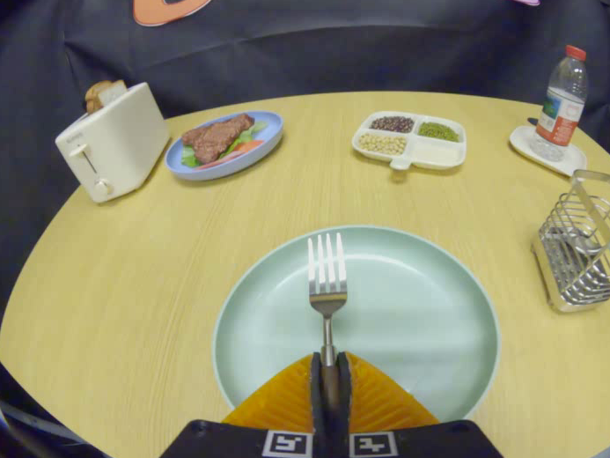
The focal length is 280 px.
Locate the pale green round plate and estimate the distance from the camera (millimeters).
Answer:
(439, 334), 177 millimeters

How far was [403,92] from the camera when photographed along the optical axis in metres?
0.552

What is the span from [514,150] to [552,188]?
0.110 meters

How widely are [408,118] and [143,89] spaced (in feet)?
1.539

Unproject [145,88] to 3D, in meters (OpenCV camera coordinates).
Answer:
(-0.302, -0.291, 0.391)

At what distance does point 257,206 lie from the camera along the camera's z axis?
0.321 meters

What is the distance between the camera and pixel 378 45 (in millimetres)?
566

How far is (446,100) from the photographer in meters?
0.508

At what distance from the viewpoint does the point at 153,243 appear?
30.4 cm

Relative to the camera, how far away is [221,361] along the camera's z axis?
169mm

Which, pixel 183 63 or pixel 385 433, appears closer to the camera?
pixel 385 433

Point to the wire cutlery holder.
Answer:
(584, 251)

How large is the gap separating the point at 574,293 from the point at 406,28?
757 mm

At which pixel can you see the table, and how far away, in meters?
(121, 281), 0.269 meters

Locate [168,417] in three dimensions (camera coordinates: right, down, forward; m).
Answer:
(-0.120, 0.172, 0.159)

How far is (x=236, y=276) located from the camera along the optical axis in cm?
25.5

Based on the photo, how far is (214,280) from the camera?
25.5cm

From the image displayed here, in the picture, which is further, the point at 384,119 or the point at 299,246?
the point at 384,119

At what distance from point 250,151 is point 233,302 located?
0.787 feet

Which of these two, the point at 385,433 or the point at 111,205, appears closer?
the point at 385,433
